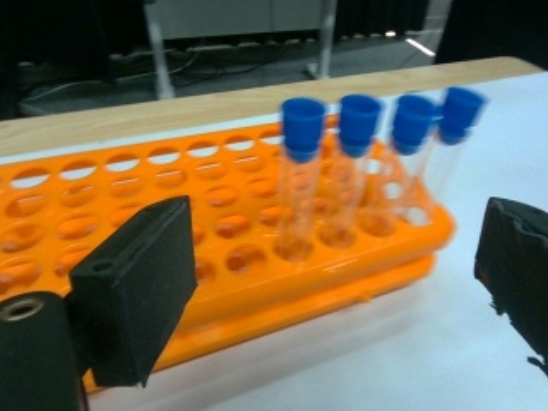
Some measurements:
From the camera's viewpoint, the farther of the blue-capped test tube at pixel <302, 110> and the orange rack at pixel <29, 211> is the orange rack.
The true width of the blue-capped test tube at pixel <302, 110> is 0.014 metres.
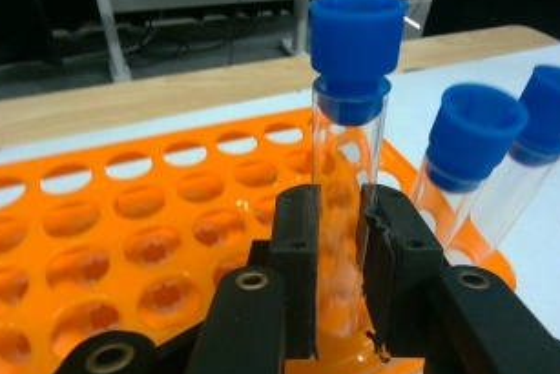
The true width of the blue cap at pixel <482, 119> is 0.016 metres.
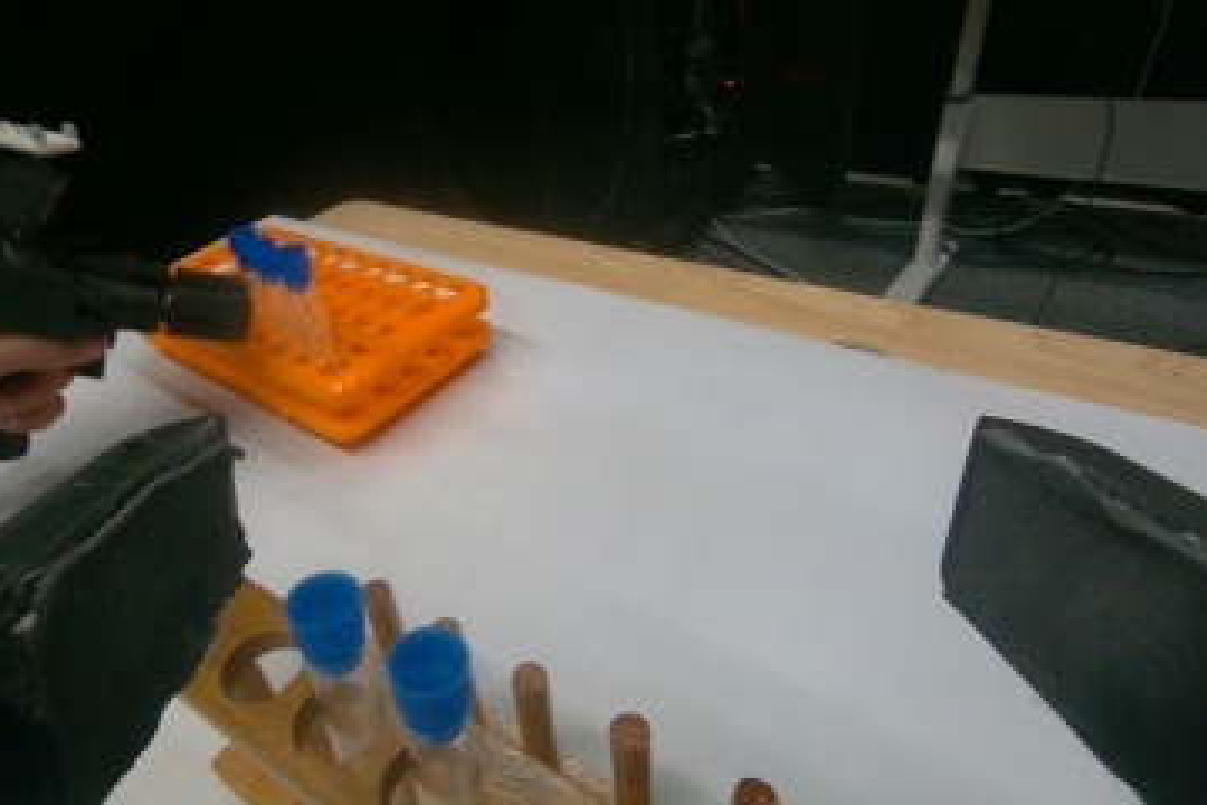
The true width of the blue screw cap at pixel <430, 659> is 0.015 metres.
